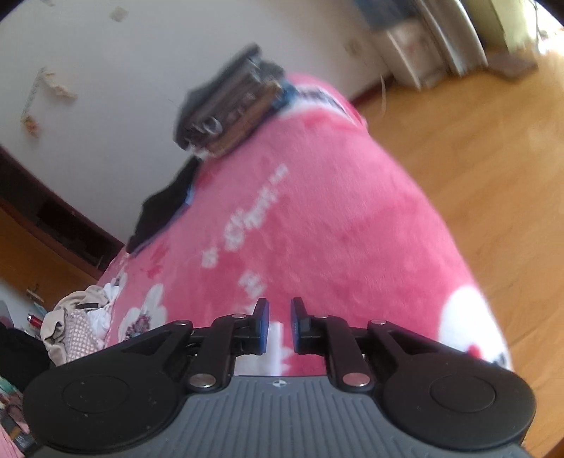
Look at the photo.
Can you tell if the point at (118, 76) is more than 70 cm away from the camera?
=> Yes.
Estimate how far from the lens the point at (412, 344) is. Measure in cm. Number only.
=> 7.3
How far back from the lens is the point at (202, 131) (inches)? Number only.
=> 19.9
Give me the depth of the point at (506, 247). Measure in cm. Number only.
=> 47.5
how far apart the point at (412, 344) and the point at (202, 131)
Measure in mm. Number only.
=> 548
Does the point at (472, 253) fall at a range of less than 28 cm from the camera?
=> No.
